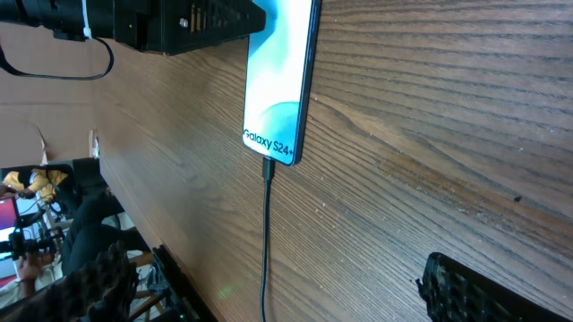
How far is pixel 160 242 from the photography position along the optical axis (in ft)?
1.760

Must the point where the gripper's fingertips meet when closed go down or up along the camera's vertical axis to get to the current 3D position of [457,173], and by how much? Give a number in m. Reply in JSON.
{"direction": "up", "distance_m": 0.026}

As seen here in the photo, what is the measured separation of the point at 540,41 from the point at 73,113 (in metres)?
0.841

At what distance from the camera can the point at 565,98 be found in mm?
132

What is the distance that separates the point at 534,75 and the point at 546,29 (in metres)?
0.021

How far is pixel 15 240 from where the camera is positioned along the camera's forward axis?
1633 mm

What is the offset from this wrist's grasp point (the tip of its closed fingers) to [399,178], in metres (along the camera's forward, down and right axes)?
(0.100, -0.022, 0.078)

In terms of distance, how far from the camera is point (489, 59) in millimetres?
150

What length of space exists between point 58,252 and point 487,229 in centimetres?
219.6

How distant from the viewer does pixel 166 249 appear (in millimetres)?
516

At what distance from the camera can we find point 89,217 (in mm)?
1575

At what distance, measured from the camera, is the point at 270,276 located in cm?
31.4

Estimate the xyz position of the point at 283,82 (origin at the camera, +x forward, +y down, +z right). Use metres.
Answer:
(0.242, -0.064, 0.000)

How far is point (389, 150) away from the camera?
19.6 centimetres

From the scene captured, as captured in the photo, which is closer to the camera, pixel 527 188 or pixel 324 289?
pixel 527 188

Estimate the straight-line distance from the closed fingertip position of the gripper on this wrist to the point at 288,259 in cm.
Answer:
20.4

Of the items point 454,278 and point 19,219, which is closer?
point 454,278

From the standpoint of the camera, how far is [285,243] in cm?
28.8

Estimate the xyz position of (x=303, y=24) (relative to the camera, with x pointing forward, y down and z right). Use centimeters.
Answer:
(21.7, -10.1, 1.4)

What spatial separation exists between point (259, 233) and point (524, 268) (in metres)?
0.225

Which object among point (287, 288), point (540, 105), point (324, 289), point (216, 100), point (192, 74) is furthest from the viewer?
point (192, 74)

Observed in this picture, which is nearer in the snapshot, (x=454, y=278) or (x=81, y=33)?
(x=454, y=278)

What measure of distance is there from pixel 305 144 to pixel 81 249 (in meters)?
1.543

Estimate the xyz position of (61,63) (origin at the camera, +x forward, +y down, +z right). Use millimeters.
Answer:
(651, -218, -504)

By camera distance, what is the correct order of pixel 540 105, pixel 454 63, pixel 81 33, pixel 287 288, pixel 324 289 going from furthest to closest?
pixel 287 288
pixel 324 289
pixel 81 33
pixel 454 63
pixel 540 105

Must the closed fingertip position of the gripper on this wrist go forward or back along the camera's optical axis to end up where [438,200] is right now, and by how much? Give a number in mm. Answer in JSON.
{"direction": "forward", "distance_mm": 84}

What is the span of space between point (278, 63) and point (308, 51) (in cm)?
3.1
